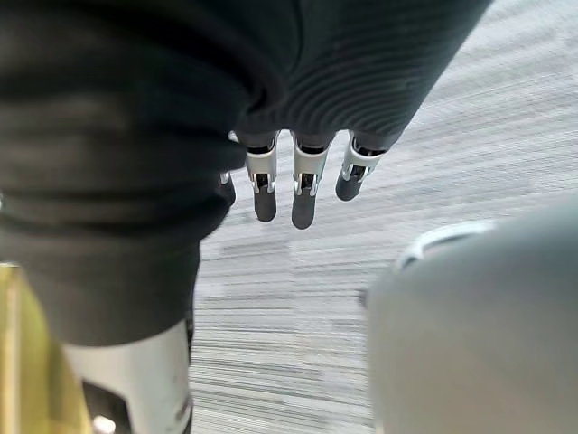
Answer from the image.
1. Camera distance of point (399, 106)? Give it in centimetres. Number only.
7.5
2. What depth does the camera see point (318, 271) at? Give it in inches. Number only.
22.9
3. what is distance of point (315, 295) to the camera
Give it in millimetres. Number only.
581
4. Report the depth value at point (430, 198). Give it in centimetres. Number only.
48.7
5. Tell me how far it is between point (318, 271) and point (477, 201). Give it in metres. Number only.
0.312
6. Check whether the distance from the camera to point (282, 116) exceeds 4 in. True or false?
false
